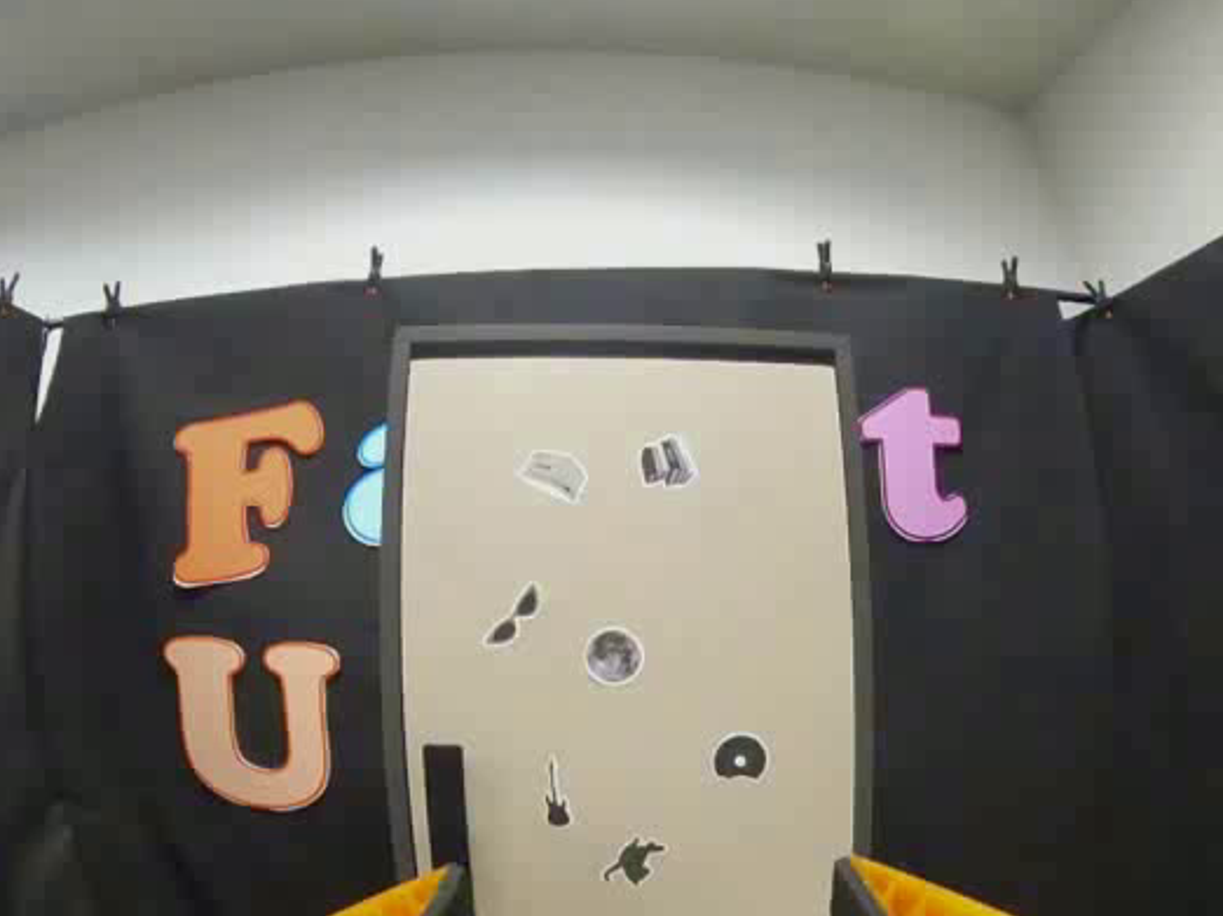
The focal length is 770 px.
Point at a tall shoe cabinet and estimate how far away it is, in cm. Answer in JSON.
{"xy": [626, 713], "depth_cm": 54.4}
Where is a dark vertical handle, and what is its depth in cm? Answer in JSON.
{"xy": [446, 807], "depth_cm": 51.4}
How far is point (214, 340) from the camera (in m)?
1.12
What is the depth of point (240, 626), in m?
1.02
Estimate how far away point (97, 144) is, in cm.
154.0
